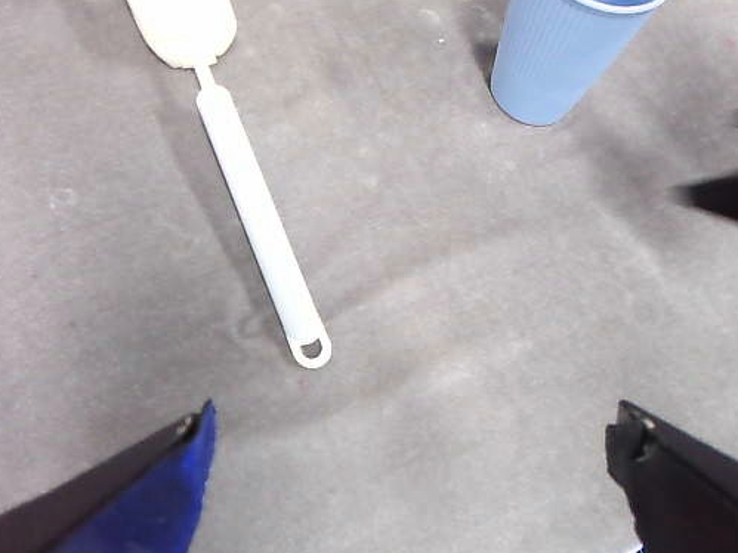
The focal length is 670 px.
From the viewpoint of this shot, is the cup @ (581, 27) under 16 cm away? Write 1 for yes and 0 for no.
0
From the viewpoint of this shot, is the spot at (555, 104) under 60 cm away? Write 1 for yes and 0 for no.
1
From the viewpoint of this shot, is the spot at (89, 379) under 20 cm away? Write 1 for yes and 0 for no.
0
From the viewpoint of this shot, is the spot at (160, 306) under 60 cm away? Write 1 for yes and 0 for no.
1
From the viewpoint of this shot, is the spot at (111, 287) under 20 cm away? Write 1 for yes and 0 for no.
0
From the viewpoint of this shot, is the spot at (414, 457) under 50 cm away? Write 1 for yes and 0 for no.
1
